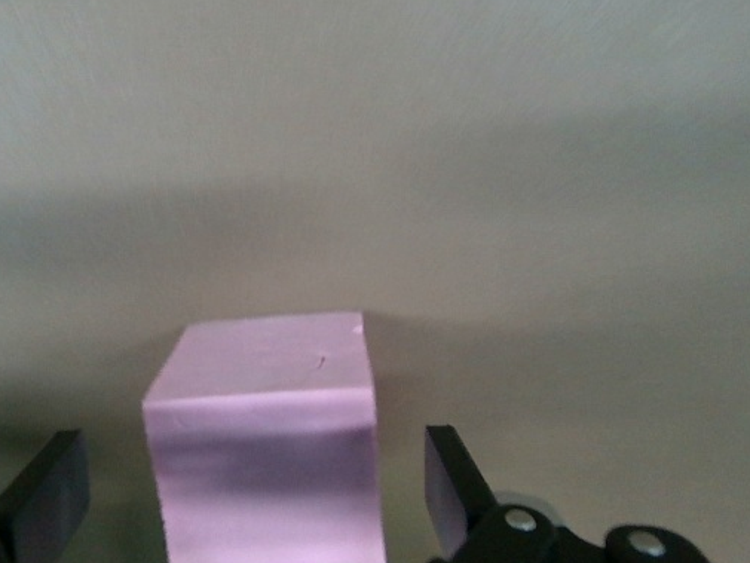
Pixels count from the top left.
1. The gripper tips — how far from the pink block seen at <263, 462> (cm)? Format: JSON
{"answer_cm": 1.9}
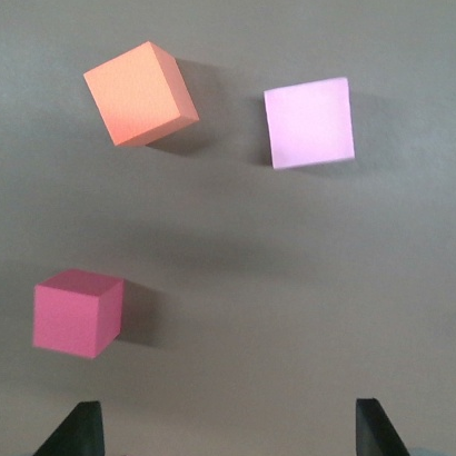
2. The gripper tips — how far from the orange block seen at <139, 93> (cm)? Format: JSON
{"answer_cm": 25.9}
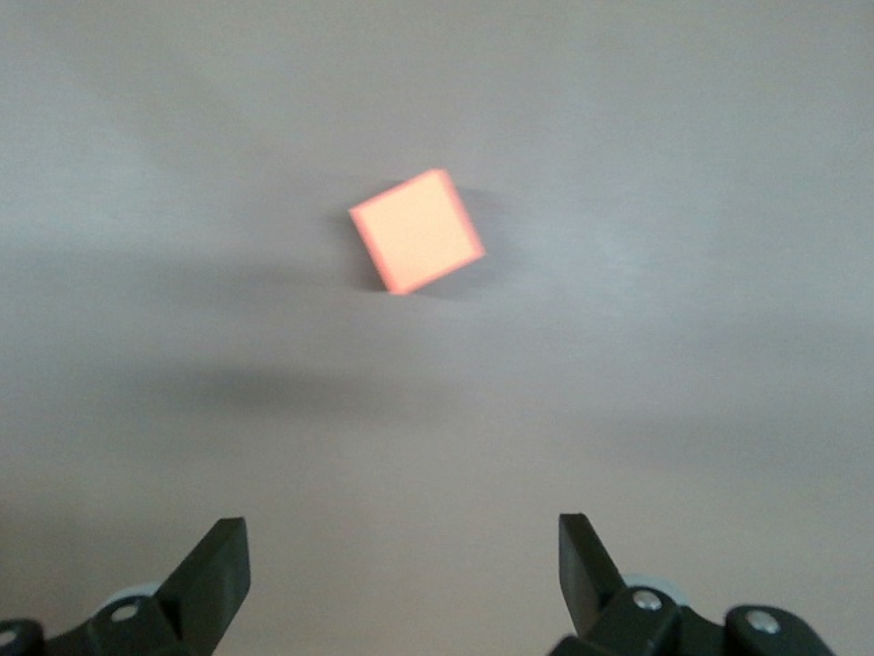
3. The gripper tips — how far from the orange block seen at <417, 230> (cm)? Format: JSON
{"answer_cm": 20.6}
